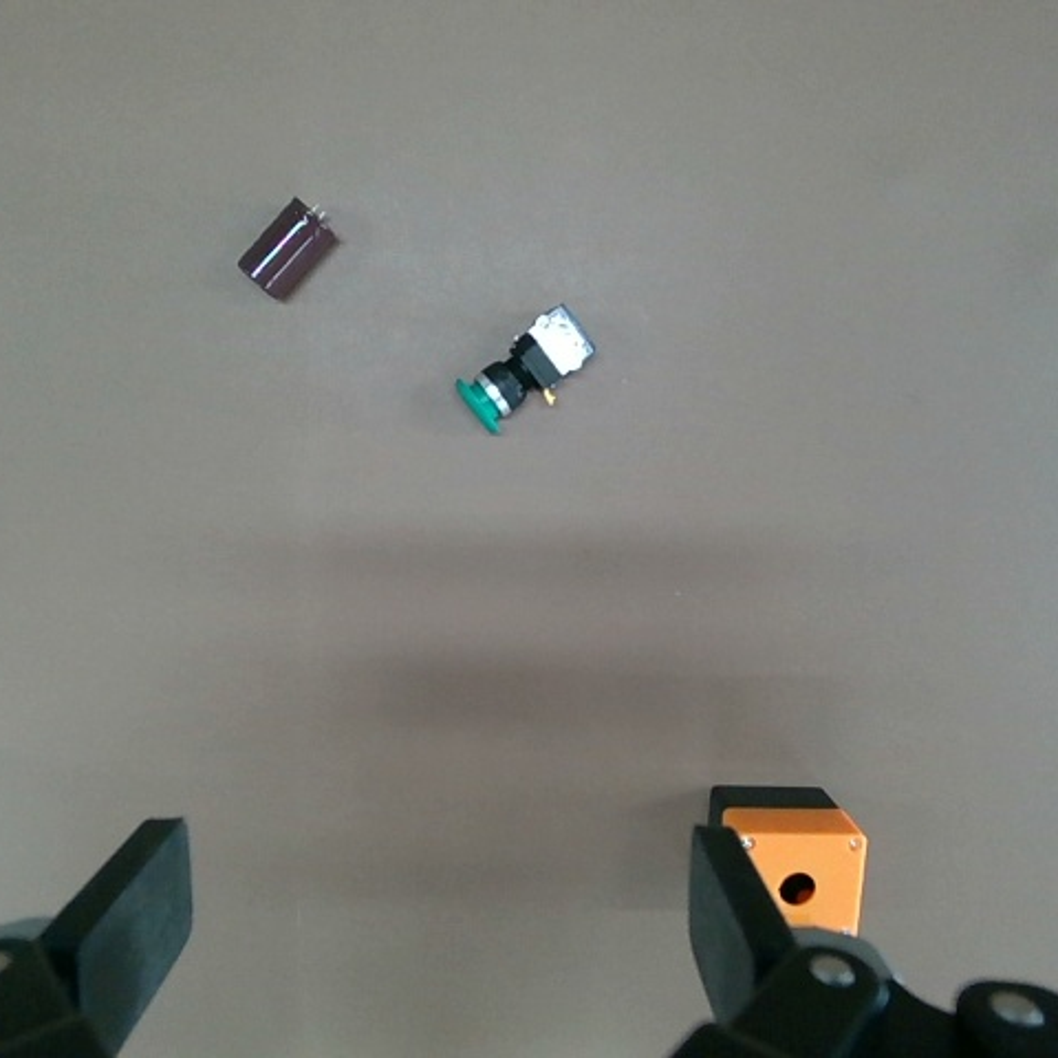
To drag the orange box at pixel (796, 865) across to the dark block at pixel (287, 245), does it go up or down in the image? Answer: up
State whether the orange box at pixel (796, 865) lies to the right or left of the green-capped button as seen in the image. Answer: right
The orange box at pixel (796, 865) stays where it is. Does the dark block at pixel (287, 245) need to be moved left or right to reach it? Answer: right
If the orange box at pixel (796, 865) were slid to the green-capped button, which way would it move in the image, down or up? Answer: up
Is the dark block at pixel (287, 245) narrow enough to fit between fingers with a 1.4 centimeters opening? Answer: no
